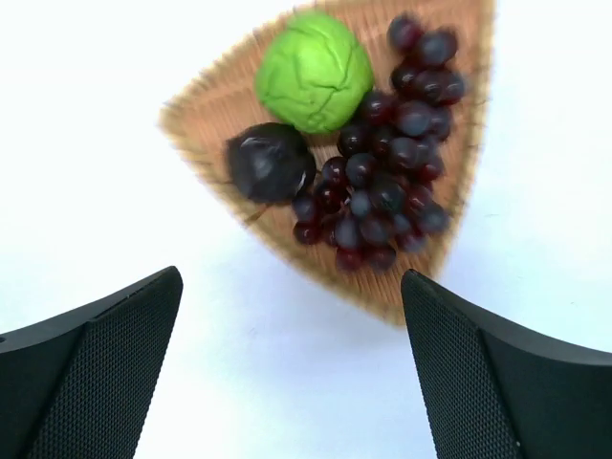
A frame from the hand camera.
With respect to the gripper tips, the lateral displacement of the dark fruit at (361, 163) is 4.3 centimeters to the right.
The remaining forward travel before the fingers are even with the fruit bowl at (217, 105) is 18.5 centimeters.
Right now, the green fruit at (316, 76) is 15.0 centimeters from the gripper tips.
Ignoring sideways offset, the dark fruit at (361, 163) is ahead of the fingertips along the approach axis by 11.9 centimeters.
